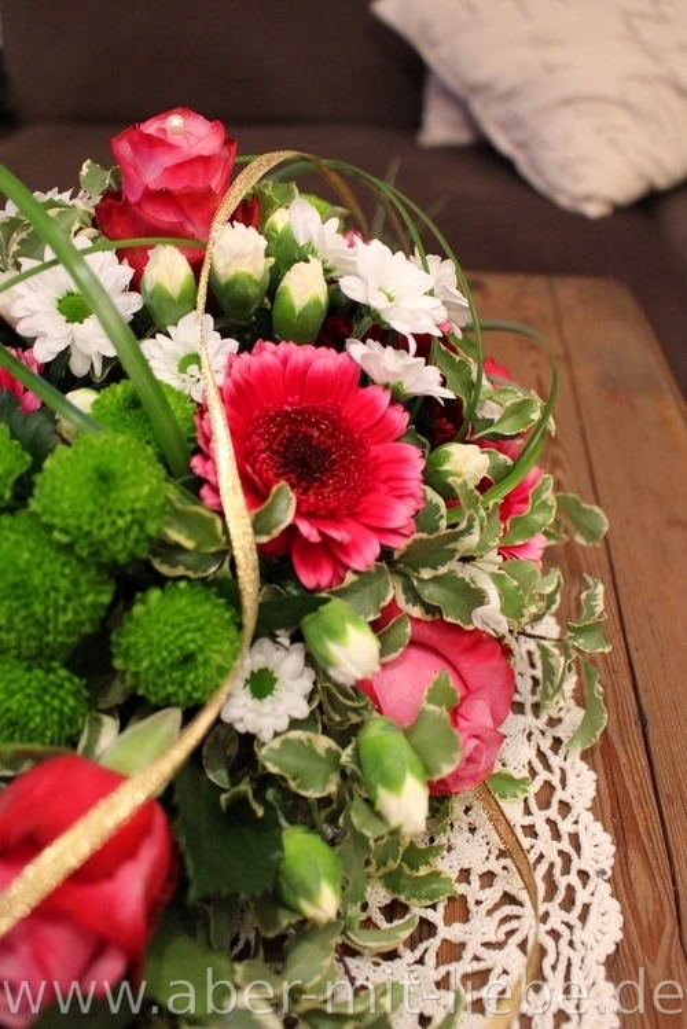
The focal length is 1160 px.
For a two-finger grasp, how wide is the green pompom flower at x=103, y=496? about 46 mm
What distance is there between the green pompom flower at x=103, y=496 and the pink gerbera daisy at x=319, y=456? about 92 mm
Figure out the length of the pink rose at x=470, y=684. about 79 mm
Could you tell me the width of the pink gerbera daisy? about 93 mm
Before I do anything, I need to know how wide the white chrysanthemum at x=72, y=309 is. about 55 mm
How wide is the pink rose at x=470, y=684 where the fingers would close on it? about 52 mm
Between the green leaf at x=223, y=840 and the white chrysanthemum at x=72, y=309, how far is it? about 219 mm
